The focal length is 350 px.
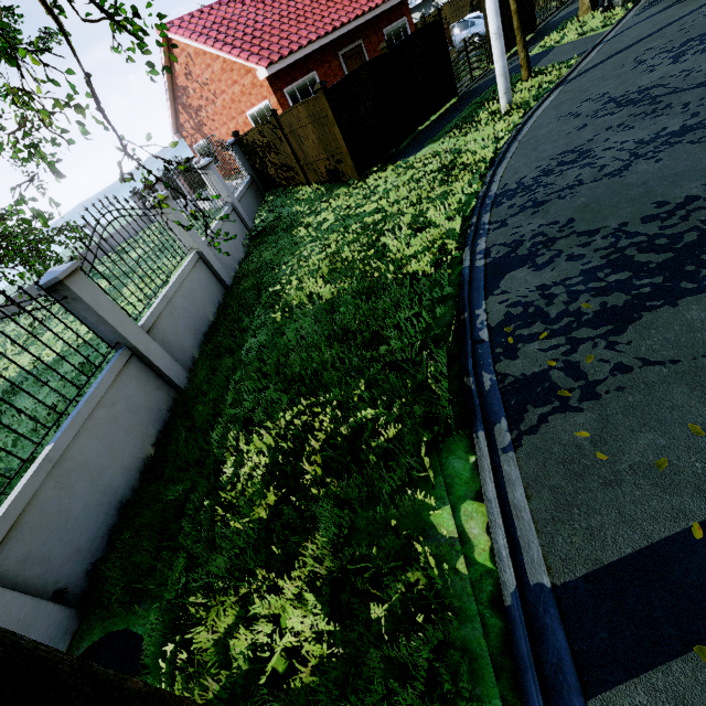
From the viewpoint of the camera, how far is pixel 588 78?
8977mm

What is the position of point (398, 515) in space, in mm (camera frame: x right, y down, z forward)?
(395, 1403, 3043)

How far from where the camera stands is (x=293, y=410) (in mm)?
4773

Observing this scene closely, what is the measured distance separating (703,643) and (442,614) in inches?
54.7

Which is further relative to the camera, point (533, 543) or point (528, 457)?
point (528, 457)

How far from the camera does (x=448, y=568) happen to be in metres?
2.66

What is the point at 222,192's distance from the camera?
11102mm

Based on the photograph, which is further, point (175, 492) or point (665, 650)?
point (175, 492)

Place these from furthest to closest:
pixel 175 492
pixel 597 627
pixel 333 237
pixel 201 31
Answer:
1. pixel 201 31
2. pixel 333 237
3. pixel 175 492
4. pixel 597 627

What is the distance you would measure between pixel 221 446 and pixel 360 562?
94.2 inches

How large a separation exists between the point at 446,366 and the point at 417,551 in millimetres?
2026

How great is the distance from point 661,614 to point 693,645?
16 centimetres

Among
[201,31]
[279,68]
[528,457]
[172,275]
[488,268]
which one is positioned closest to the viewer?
[528,457]

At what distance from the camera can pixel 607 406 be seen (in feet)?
9.82

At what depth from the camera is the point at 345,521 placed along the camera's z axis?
3.26 metres

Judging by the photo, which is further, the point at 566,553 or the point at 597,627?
the point at 566,553

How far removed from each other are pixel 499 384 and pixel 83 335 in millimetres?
12524

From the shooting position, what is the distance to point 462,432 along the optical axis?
334cm

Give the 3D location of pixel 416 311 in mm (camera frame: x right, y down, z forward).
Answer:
(927, -604, 5156)

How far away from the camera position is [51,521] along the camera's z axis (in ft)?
12.8

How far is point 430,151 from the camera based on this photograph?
403 inches

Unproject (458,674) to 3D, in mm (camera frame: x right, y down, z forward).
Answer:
(664, 2028, 2227)

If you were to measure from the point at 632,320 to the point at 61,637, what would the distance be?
6.49 m
